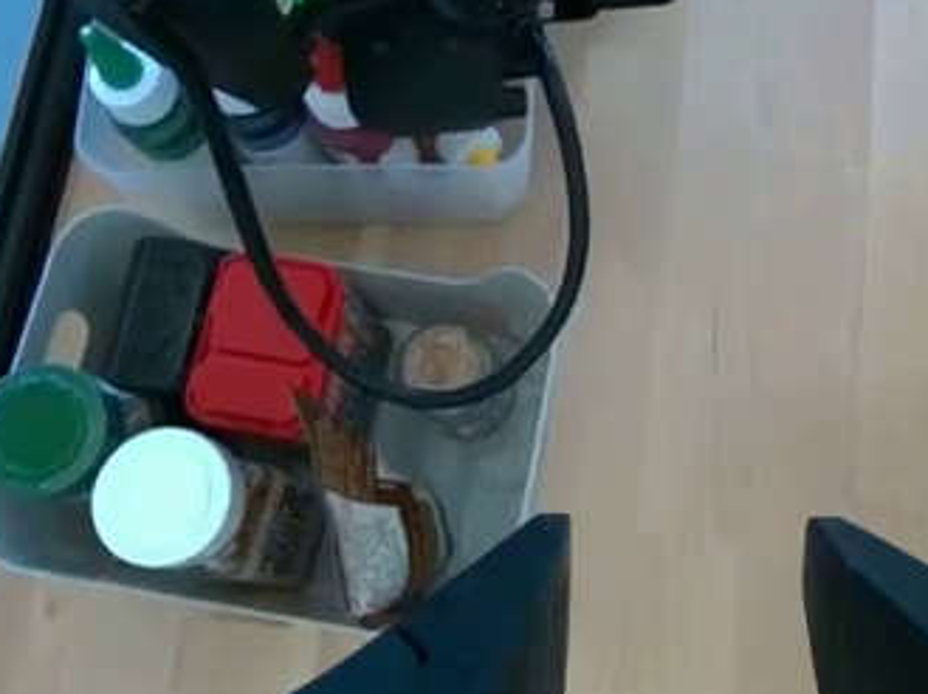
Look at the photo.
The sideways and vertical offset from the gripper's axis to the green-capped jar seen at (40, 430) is 7.5 in left and 2.2 in down.
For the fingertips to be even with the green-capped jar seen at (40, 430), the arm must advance 6.9 in.
